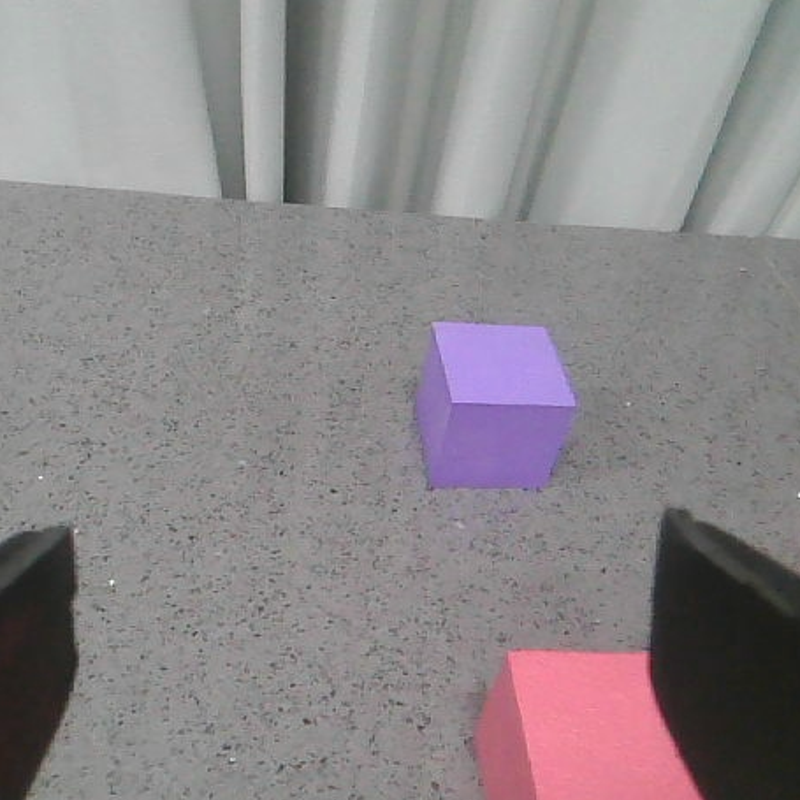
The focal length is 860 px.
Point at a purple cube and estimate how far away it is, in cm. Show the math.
Pixel: (494, 403)
Edge pixels: (495, 485), (498, 325)
Span in the image = √((498 - 495)² + (485 - 325)²) = 160 px
Physical span ≈ 8.1 cm
Distance from the camera = focal length · physical span / span in the image = 860 · 8.1 / 160 = 43.5 cm
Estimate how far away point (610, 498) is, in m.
0.444
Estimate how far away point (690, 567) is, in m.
0.093
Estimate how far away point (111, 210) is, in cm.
59.1
